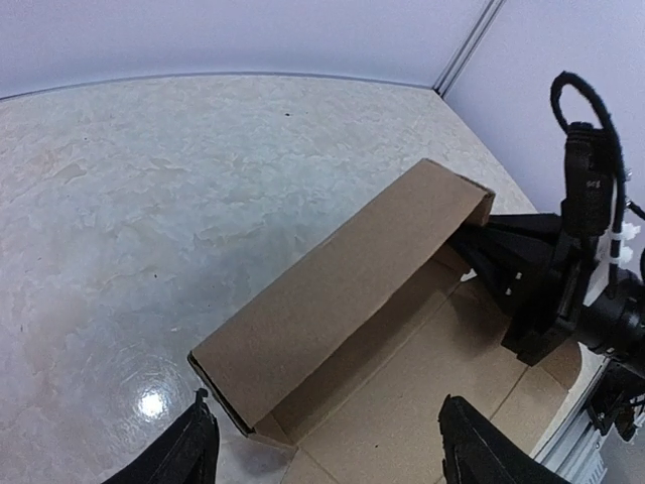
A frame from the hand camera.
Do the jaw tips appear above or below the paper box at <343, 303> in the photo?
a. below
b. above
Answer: a
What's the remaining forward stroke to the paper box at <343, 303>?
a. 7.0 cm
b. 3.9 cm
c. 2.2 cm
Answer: a
